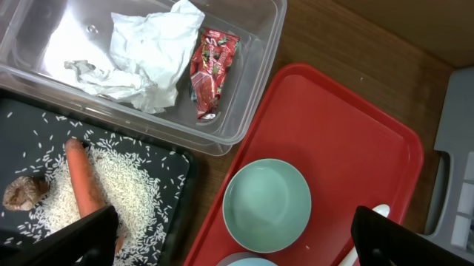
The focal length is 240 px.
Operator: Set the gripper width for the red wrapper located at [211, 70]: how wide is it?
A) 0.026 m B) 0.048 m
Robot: B
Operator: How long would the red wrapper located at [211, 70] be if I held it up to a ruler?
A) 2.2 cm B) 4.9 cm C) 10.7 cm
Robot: C
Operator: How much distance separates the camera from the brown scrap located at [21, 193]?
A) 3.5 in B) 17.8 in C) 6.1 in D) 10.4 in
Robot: D
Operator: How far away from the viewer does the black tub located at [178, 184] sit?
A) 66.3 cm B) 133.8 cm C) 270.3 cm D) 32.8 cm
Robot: D
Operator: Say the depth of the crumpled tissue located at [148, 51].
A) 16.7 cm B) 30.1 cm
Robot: B
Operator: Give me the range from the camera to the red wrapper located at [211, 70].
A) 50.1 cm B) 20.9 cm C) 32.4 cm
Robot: C
